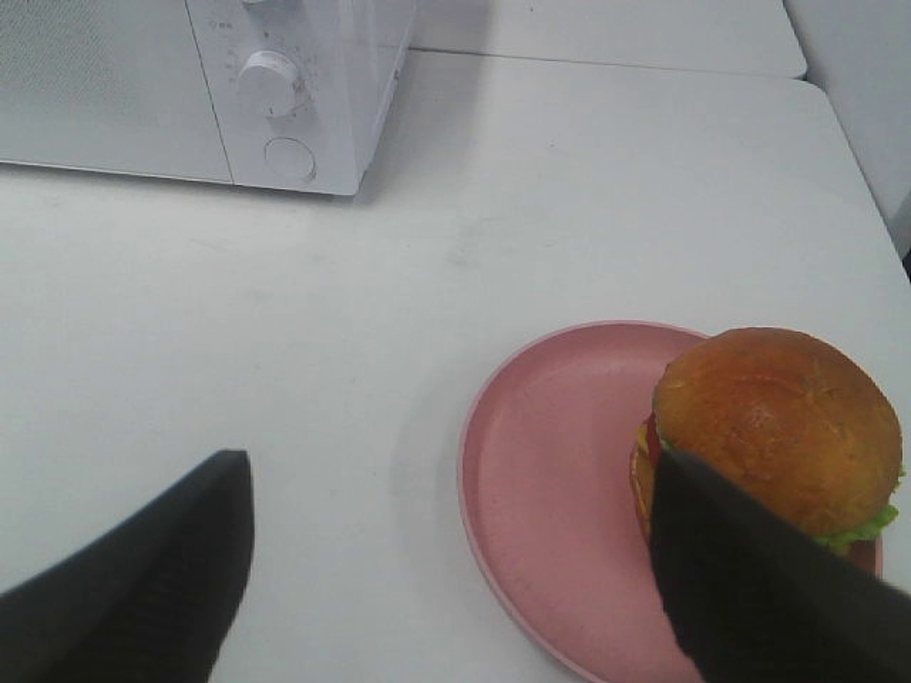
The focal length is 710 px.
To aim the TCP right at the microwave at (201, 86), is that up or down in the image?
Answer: up
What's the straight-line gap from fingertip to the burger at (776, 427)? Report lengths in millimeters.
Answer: roughly 195 mm
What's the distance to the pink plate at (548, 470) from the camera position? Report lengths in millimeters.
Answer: roughly 388 mm
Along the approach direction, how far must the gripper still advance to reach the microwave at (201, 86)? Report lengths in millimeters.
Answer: roughly 392 mm
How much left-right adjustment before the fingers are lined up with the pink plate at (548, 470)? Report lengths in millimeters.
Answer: right 56 mm
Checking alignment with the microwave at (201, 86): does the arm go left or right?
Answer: left
